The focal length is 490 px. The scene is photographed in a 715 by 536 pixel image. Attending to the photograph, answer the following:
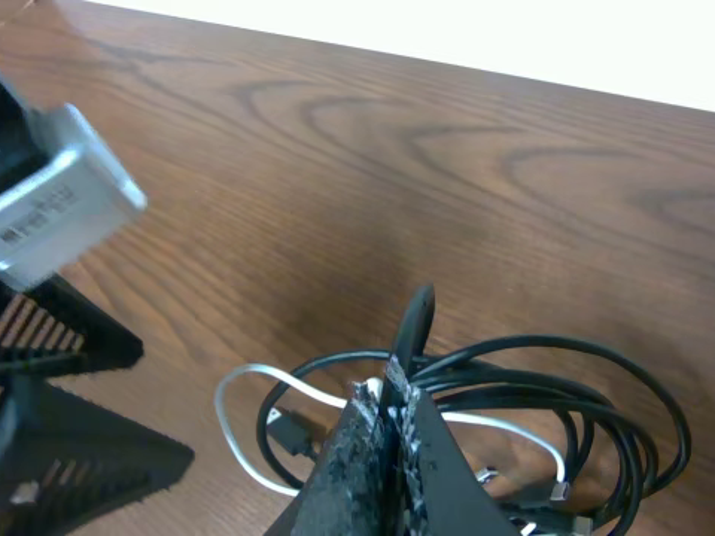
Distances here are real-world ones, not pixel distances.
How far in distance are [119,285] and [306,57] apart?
304mm

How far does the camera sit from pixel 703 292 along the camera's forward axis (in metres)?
0.287

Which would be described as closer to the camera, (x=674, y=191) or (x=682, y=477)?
(x=682, y=477)

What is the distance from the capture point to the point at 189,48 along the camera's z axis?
589mm

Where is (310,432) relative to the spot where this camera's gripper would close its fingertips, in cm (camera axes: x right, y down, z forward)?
(-3.3, 6.6, 20.3)

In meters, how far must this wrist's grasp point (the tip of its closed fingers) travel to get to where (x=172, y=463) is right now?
0.113

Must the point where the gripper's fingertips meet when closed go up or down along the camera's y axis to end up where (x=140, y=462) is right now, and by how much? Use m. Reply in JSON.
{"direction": "down", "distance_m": 0.030}

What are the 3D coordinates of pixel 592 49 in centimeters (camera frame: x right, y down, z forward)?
(18.9, -17.6, 37.7)

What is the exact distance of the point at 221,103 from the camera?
51.1 centimetres

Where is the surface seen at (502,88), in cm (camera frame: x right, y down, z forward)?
(13.1, -16.1, 42.6)

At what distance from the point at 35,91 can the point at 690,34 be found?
0.700 meters

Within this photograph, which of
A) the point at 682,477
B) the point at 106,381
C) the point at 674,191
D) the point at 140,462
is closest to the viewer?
the point at 140,462

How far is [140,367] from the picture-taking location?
354 mm

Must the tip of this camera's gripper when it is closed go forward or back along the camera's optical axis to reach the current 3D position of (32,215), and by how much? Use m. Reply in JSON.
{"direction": "forward", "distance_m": 0.035}

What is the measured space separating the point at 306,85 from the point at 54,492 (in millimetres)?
431

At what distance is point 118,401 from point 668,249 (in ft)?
1.269

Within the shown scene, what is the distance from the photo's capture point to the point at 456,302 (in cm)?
32.3

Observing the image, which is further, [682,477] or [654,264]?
[654,264]

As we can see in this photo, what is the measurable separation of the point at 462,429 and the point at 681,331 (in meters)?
0.144

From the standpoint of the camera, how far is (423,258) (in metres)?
0.348

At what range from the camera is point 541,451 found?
10.28 inches

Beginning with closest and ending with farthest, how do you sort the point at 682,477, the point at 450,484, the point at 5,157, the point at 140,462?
the point at 450,484 → the point at 5,157 → the point at 140,462 → the point at 682,477

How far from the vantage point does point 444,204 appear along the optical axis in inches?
14.59

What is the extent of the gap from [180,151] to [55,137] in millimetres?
373

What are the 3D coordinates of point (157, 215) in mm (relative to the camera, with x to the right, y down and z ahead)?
(-177, -47, 438)

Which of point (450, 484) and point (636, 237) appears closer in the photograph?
point (450, 484)

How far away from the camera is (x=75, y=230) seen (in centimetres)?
13.9
